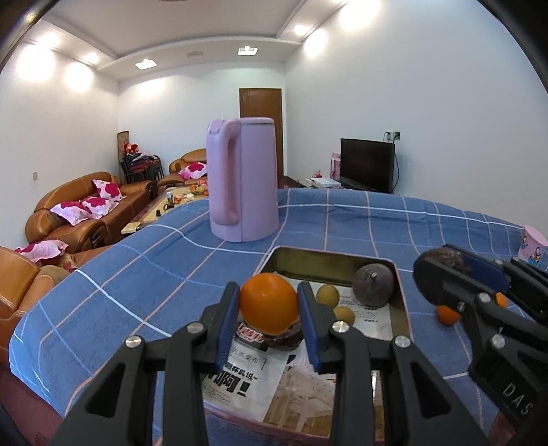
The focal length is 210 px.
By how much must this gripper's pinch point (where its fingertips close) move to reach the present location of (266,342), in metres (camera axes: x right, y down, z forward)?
(-0.001, 0.065, 0.046)

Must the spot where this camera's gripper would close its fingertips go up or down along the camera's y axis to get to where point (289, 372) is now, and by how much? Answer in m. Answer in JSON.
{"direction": "down", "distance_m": 0.081}

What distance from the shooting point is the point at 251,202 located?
0.350 metres

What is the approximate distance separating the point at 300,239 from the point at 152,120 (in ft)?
14.402

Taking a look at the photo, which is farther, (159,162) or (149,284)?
(159,162)

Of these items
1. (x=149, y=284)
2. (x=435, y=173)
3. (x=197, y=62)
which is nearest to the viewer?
(x=149, y=284)

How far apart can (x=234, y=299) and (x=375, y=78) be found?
2.199 m

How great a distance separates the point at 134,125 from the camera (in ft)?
10.468

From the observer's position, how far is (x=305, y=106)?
2.973m

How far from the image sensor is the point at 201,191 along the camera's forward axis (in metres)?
1.954

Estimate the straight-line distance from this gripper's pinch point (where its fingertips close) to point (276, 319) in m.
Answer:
0.024

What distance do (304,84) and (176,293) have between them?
367.1 cm

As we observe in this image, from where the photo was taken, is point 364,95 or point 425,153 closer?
point 425,153

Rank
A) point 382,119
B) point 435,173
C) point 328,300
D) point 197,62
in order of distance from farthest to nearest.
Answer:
point 197,62
point 382,119
point 435,173
point 328,300

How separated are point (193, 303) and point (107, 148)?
13.712ft

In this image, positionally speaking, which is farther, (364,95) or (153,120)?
(153,120)

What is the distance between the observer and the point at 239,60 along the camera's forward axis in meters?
3.173

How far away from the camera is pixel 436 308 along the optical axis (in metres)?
0.188

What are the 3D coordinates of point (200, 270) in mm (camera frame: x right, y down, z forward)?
(-98, 51, 291)

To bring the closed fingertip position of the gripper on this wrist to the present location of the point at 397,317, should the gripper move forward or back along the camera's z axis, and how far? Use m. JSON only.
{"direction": "forward", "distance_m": 0.034}

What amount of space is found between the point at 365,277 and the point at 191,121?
4.322 metres

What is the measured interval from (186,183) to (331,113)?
222.4 centimetres

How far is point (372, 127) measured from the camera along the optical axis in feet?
5.401

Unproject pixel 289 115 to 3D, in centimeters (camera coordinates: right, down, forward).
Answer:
(42.8, -238.3, 371.4)

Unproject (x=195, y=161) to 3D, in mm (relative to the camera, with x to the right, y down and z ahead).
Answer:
(-1293, -1291, 3405)

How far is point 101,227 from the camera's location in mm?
1511

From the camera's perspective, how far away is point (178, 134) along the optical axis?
139.63 inches
